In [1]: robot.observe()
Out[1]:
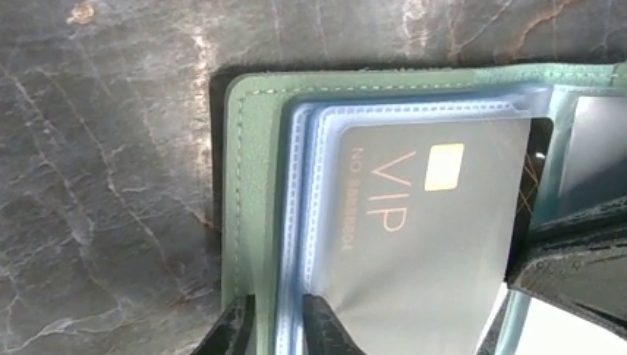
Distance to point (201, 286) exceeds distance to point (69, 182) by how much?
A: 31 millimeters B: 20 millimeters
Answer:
B
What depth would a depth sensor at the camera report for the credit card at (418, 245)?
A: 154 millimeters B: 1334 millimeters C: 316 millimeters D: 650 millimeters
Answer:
A
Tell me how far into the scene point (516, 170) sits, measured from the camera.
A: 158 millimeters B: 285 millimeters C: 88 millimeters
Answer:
A
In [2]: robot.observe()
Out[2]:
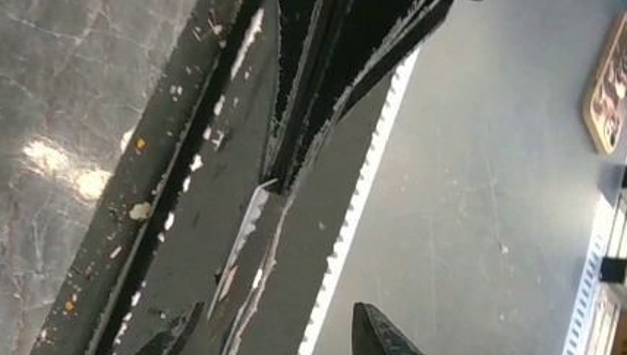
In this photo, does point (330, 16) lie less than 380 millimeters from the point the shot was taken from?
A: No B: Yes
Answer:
B
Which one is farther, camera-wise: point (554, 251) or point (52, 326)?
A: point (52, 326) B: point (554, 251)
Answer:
B
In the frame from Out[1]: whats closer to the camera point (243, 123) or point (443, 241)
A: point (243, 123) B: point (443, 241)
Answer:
A
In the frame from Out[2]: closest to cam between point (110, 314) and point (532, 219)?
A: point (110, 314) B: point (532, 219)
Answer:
A
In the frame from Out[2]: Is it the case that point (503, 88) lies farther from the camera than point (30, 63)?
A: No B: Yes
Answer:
B
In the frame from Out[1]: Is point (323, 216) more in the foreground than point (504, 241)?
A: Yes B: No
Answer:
A
